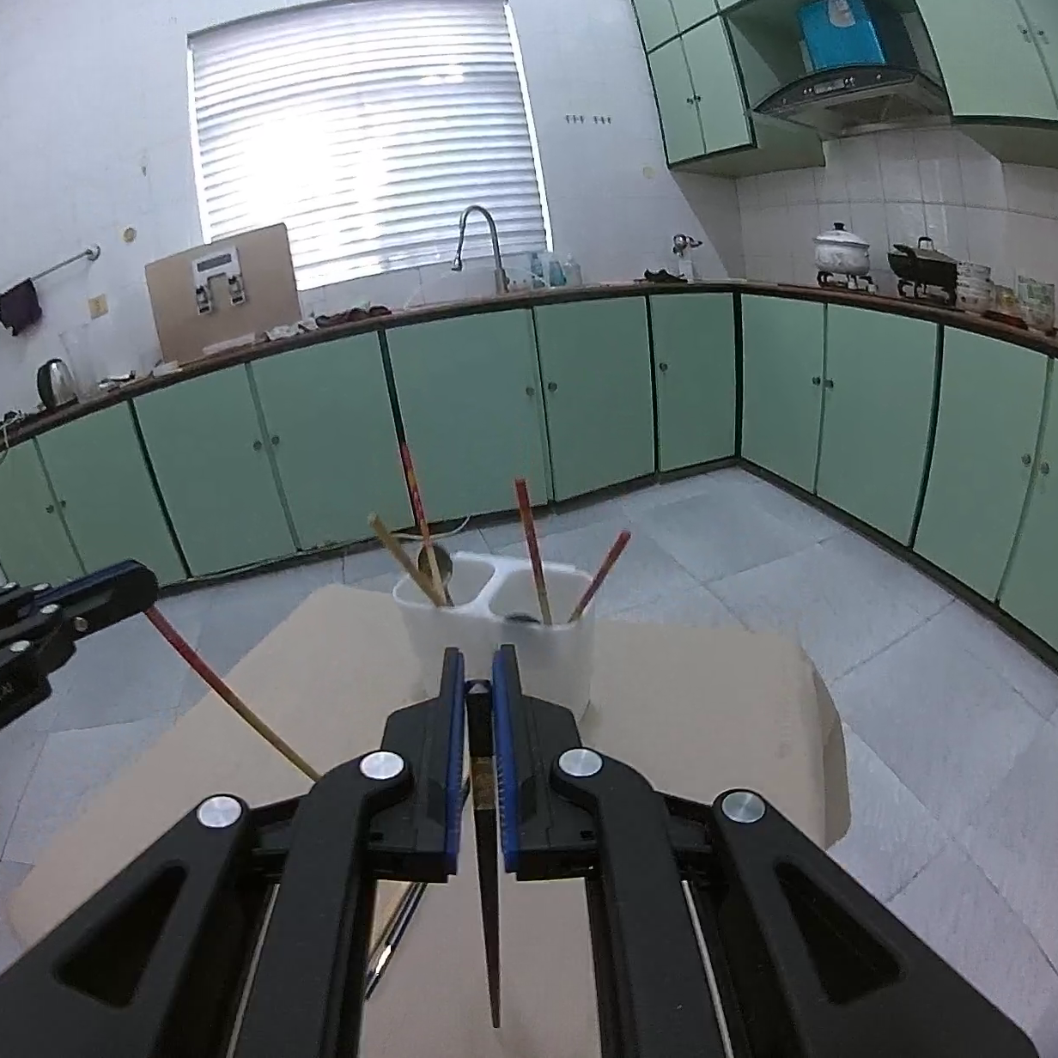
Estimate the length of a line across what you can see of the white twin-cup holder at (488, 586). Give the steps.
Actual size ≈ 14.2 cm
Opposite edges: (404, 619), (592, 644)
Size in pixels = sqrt((592 - 404)^2 + (644 - 619)^2) = 190 px
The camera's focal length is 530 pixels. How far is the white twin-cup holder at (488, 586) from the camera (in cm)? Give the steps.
Distance = focal length * actual size / size in pixels = 530 * 14.2 / 190 = 39.6 cm
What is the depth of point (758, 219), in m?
2.05
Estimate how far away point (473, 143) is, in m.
1.81
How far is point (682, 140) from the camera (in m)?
1.79
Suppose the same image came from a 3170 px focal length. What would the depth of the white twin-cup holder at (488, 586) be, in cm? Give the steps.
Distance = focal length * actual size / size in pixels = 3170 * 14.2 / 190 = 236.9 cm
